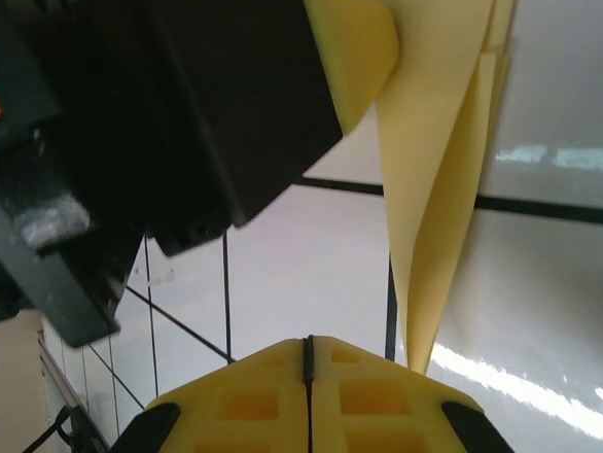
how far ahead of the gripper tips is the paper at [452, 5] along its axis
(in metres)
Only counting the approach direction, the paper at [452, 5] is forward of the fingertip plane by 0.053 m.
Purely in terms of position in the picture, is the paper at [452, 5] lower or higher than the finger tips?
In the picture, the paper at [452, 5] appears higher than the finger tips.
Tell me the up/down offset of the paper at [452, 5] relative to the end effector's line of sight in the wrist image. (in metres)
The gripper-frame vertical offset from the gripper line to the paper at [452, 5] comes out to 0.073 m up.
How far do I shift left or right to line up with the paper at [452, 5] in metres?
The lateral offset of the paper at [452, 5] from the gripper fingertips is 0.038 m right.
